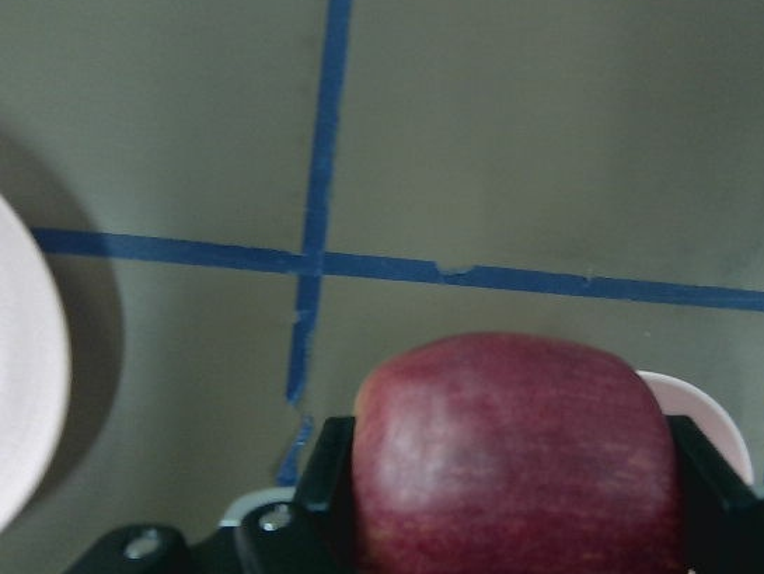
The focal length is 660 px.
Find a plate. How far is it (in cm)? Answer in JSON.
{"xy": [35, 362], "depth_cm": 24.8}
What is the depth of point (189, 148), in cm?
26.5
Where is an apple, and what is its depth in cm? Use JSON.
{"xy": [515, 486], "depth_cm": 11.6}
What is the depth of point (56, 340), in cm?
24.1
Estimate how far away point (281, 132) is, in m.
0.27
